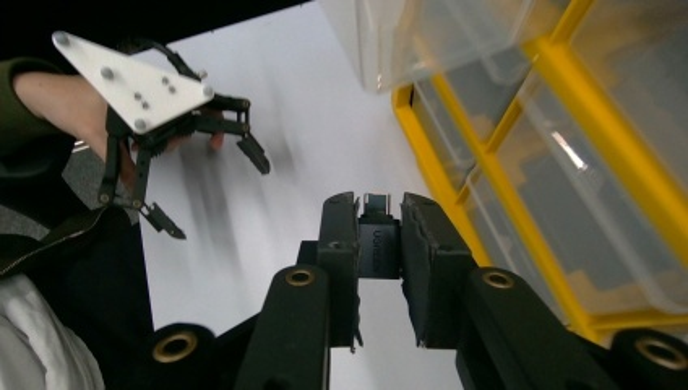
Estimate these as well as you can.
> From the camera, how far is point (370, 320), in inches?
approx. 12.7 inches
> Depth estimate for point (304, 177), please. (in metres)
approx. 0.383 metres
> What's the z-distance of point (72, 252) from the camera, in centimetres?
approx. 42.9 centimetres
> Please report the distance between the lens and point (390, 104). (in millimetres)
approx. 410 millimetres
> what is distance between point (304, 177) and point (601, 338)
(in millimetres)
approx. 282 millimetres
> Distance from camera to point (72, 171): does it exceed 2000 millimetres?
no
